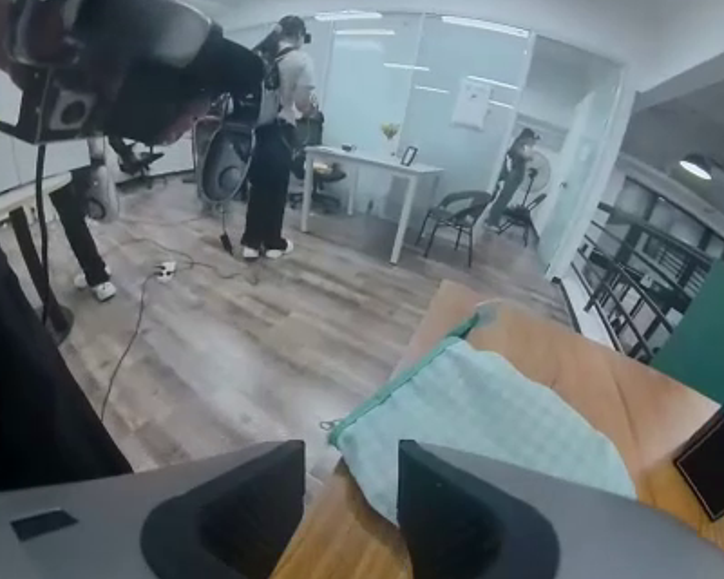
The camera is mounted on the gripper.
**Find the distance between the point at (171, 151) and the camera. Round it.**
It's roughly 3.26 m from the lens.

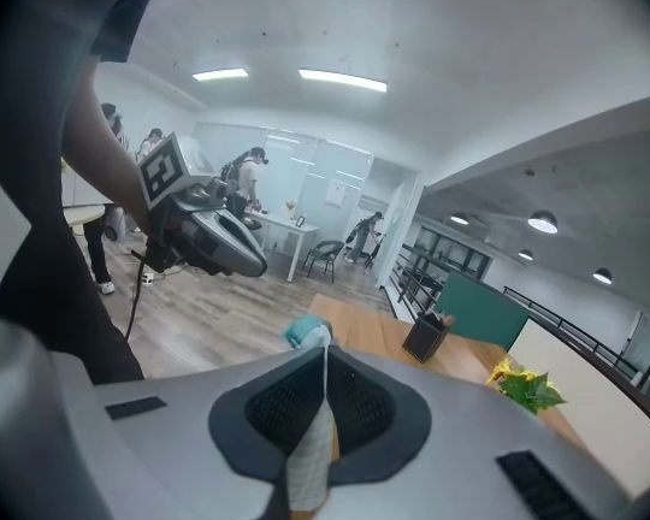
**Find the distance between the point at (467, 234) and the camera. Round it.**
It's roughly 4.60 m from the lens.

